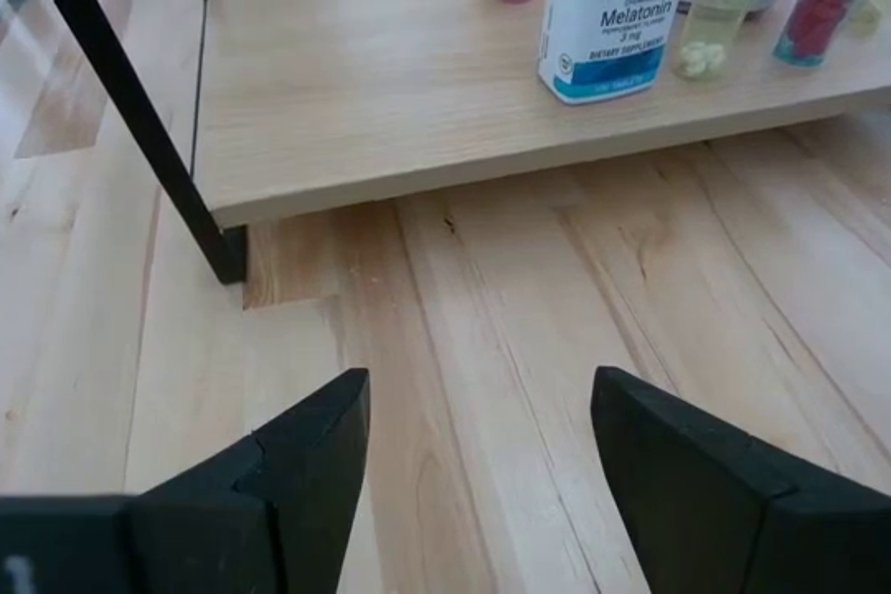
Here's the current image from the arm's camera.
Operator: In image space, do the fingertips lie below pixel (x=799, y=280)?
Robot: yes
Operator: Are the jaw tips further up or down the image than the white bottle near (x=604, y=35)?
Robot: down
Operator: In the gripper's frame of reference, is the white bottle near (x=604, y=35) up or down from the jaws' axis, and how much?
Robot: up 7.9 cm
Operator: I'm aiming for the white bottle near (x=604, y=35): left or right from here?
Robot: right
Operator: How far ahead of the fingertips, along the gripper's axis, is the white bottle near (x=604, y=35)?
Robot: roughly 14.5 cm
